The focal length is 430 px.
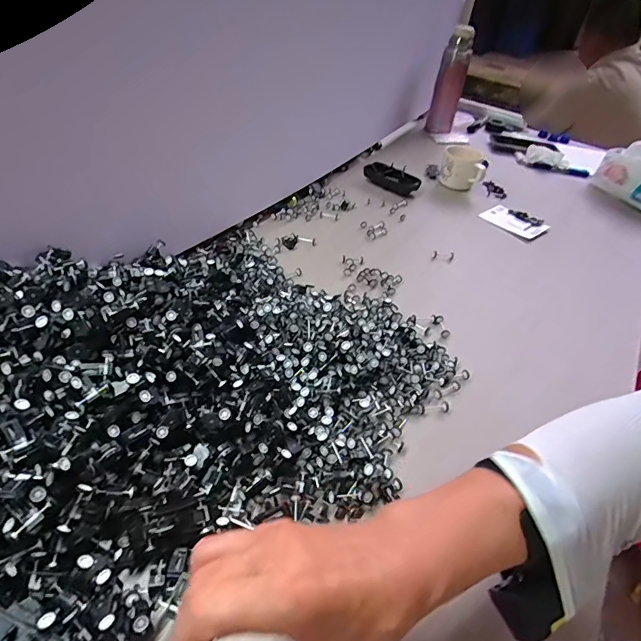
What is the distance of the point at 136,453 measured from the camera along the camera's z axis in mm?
347

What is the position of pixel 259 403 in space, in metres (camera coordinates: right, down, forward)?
(-0.054, 0.073, 0.383)

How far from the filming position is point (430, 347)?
50.0 centimetres

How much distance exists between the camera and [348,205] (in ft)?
2.44

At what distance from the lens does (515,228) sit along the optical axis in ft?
2.45

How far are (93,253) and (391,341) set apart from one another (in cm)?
124.1

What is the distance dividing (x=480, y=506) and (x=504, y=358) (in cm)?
65.4

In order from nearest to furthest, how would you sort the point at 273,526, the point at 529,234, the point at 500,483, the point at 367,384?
the point at 273,526
the point at 500,483
the point at 367,384
the point at 529,234

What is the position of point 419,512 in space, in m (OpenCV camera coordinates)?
(0.059, 0.114, 0.258)

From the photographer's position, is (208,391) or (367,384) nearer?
(208,391)

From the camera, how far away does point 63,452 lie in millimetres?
305

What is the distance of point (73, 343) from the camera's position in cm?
36.4

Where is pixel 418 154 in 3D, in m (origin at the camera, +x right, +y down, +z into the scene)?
(0.265, -0.447, 1.169)

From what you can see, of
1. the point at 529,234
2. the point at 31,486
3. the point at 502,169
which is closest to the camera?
the point at 31,486

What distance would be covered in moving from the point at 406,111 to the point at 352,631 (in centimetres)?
110.8

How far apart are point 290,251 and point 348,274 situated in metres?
0.09

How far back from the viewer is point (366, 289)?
22.74 inches

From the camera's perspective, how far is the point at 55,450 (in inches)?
11.95

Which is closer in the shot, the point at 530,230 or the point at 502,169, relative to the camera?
the point at 530,230

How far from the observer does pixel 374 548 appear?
0.23m

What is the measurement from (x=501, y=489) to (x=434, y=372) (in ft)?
0.73

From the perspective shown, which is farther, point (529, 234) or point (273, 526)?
point (529, 234)

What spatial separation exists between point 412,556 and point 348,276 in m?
0.42
